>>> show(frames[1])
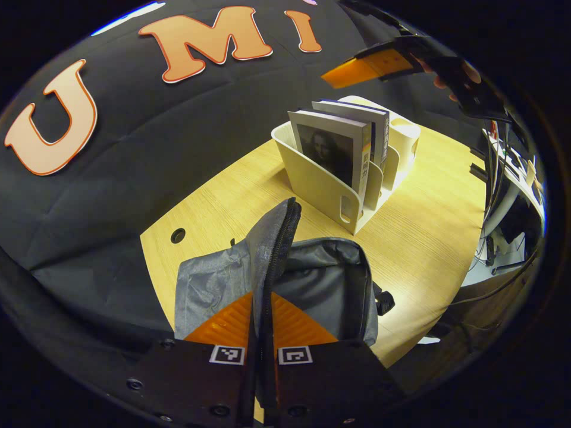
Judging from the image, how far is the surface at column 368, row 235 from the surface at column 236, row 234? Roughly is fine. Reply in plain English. Approximately 31 cm.
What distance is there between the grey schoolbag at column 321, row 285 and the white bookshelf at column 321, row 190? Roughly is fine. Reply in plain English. Approximately 20 cm.
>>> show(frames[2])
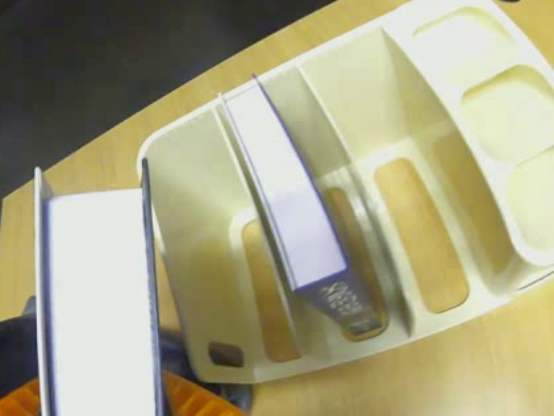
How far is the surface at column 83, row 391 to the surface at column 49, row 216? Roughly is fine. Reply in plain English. Looks like 7 cm.
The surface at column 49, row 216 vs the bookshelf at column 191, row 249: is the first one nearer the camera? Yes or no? yes
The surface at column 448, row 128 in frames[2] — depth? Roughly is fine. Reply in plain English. That's 30 cm.
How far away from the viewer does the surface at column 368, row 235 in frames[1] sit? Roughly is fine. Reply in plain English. Maybe 39 cm.
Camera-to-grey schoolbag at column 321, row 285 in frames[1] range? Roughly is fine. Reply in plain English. 31 cm from the camera.
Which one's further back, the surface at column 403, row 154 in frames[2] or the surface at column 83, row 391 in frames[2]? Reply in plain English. The surface at column 403, row 154 in frames[2], by depth.
